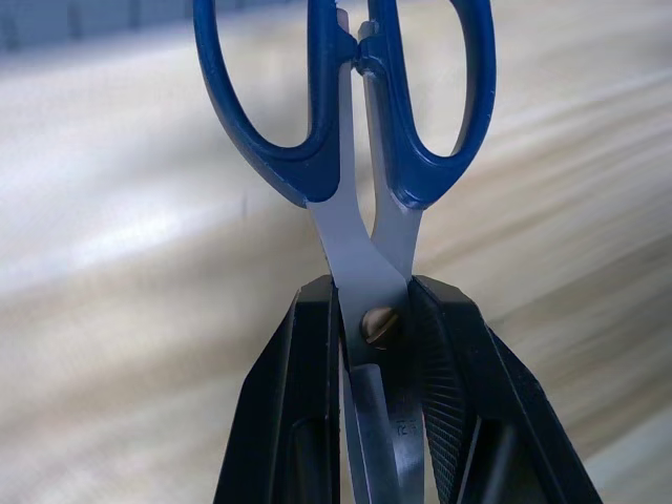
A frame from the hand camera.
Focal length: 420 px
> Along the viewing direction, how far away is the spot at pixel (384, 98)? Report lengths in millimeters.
It's roughly 97 mm from the lens.
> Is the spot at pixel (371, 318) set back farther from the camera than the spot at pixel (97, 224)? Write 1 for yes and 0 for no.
0
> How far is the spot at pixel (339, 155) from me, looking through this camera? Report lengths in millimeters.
Depth: 93 mm.
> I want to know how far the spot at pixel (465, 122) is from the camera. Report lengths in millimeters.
The spot at pixel (465, 122) sits about 108 mm away.
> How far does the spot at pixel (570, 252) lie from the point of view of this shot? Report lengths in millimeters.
About 180 mm.
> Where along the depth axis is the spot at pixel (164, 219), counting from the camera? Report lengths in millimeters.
Depth: 162 mm.
